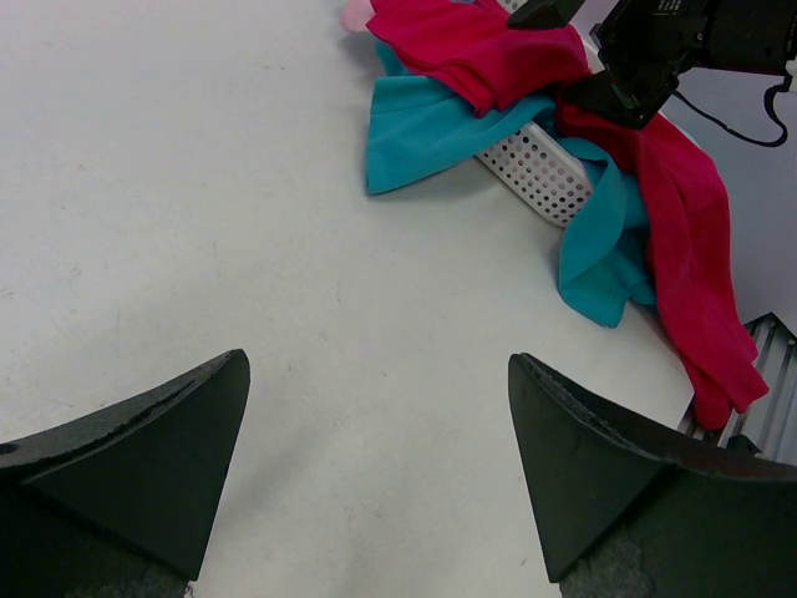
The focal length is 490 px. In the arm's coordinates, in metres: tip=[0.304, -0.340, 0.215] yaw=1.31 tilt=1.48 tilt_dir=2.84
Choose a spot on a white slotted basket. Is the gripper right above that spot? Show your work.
White slotted basket: at (549, 180)
Going straight down, the gripper lands at: (267, 494)
Gap right in the image ≈ 0.219 m
Gap up in the image ≈ 0.307 m
Image right, in the arm's axes = (cos(yaw), sin(yaw)) = (cos(1.31), sin(1.31)) = (0.258, 0.966)
Image up, in the arm's axes = (-sin(yaw), cos(yaw)) = (-0.966, 0.258)
Move = gap right × image right + gap up × image up = 0.219 × (0.258, 0.966) + 0.307 × (-0.966, 0.258) = (-0.240, 0.291) m
Goal = tip + move = (0.304, -0.340) + (-0.240, 0.291) = (0.064, -0.049) m
Length of the move = √((-0.240)² + 0.291²) = 0.377 m
Lined up (within 0.02 m)? 0.377 ≥ 0.02, so no
